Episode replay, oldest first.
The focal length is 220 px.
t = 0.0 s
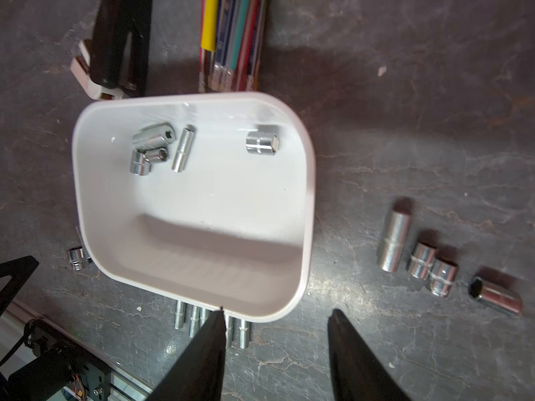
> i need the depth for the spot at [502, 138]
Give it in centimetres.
15.8 cm
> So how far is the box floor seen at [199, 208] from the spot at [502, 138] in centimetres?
27.7 cm
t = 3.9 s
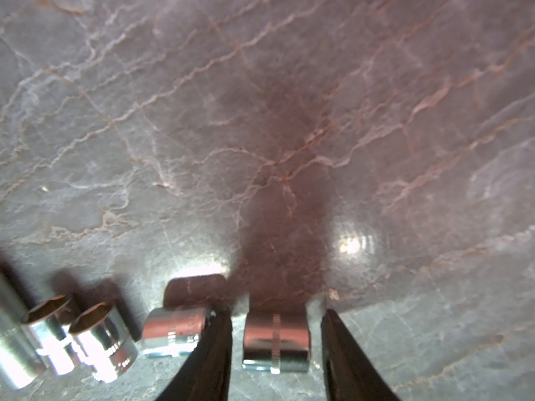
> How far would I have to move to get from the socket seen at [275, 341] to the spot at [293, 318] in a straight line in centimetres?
1.1 cm
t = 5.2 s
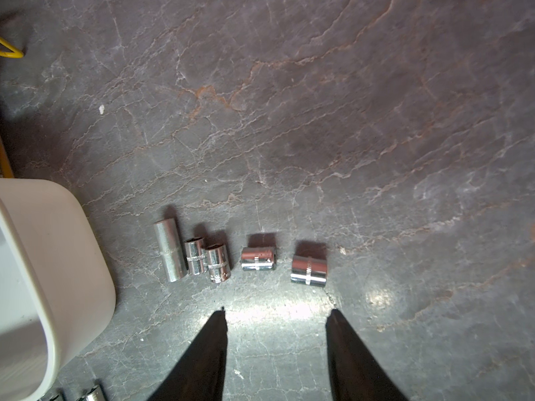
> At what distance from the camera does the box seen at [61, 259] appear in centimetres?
17.7 cm
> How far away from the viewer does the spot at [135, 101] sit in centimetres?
19.3 cm
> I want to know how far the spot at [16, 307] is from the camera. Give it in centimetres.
24.6 cm
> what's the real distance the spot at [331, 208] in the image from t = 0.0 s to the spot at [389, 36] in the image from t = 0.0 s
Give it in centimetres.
13.9 cm
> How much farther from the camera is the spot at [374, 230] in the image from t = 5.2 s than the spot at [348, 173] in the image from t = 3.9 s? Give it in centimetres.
8.6 cm
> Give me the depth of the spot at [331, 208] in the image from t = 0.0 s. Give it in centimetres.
21.1 cm
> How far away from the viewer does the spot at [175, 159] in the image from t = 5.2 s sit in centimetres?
19.2 cm
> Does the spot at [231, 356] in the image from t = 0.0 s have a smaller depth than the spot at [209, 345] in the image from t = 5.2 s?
no
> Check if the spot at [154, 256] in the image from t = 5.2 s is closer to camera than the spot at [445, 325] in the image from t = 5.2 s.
no
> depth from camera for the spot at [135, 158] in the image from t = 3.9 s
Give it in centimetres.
8.3 cm
